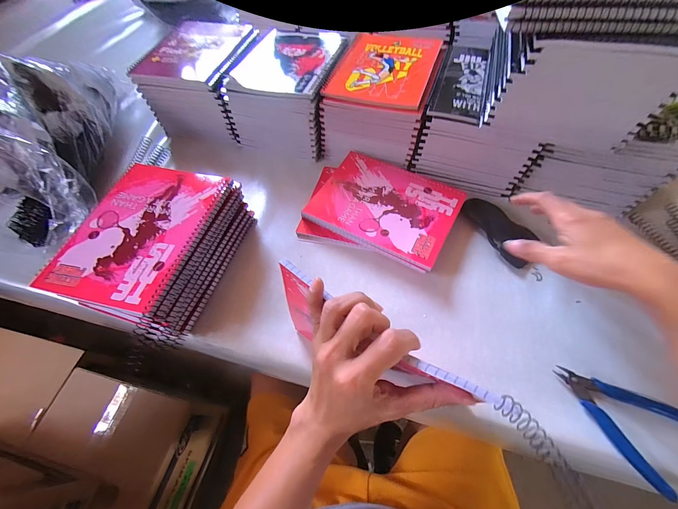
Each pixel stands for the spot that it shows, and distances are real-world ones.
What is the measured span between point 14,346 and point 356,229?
1.205 meters

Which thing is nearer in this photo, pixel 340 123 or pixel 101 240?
pixel 101 240

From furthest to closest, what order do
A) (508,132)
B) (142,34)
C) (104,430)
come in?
1. (142,34)
2. (104,430)
3. (508,132)

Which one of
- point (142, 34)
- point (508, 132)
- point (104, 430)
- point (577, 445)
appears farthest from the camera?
point (142, 34)

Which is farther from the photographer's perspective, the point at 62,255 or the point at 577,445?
the point at 62,255

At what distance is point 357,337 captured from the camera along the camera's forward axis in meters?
0.200

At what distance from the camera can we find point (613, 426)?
289 mm

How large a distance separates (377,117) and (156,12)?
0.729 m

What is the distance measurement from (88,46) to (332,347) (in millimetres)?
1007

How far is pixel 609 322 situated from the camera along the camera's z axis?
1.150 feet

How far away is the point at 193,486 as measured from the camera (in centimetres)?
80.8

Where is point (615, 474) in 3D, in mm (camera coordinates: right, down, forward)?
(261, 208, 274)

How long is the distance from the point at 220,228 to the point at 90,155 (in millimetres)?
289

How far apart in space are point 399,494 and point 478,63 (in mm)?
640

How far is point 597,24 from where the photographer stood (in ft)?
0.857

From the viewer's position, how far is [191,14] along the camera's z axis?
2.475 ft

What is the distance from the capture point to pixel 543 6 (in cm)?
25.8

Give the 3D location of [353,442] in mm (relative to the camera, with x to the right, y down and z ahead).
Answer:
(39, 496, 765)

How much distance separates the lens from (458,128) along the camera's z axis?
402mm

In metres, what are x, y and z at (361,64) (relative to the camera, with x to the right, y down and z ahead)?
(0.035, -0.306, 0.467)

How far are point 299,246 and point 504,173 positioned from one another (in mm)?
322

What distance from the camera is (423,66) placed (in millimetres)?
452

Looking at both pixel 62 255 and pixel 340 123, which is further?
pixel 340 123
